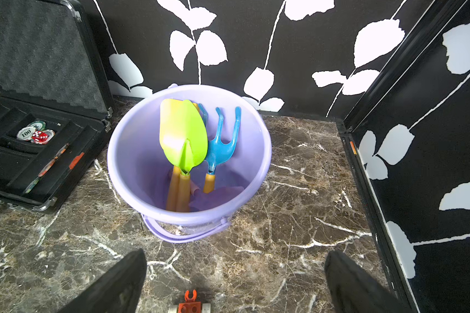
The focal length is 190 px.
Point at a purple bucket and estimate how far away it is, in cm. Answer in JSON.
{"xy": [139, 166], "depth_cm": 27.9}
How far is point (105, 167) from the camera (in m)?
0.410
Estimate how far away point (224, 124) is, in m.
0.329
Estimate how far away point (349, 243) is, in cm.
36.7
